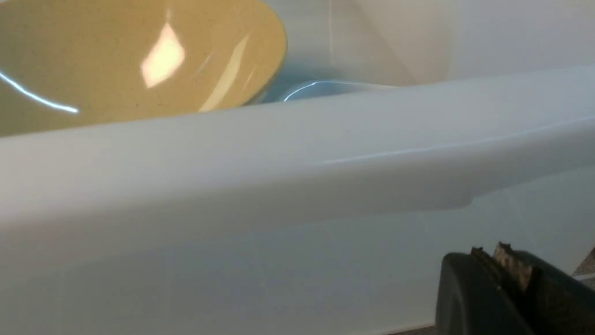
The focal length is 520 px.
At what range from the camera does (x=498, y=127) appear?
0.14 m

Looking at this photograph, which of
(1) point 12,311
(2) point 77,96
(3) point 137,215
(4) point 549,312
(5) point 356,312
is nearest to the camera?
(4) point 549,312

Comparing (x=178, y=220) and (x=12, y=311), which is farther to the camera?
(x=12, y=311)

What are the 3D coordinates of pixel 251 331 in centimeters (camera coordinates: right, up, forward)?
(-1.9, -6.8, 21.7)

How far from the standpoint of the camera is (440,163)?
0.441ft

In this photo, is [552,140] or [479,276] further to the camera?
[552,140]

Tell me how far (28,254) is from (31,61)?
10.52 inches

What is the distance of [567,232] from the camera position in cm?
21.0

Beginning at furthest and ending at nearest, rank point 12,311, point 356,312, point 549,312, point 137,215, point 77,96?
point 77,96
point 356,312
point 12,311
point 137,215
point 549,312

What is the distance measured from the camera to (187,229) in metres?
0.13

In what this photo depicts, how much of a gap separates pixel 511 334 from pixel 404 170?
0.175 ft

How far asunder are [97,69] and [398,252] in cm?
27.1

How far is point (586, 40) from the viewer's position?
0.24 m

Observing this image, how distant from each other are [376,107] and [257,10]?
22.5 cm

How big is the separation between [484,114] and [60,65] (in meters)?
0.31

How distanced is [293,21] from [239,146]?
0.40 metres

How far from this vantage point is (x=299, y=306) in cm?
20.9

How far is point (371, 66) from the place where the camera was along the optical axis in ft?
1.45

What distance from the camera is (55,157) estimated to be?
0.428ft

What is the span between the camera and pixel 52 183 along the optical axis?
124 mm

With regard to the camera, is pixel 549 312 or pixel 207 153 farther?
pixel 207 153

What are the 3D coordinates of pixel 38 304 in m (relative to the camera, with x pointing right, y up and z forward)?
(-0.082, -0.044, 0.166)

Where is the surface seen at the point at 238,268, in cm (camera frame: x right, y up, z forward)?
(-2.0, -3.4, 17.7)
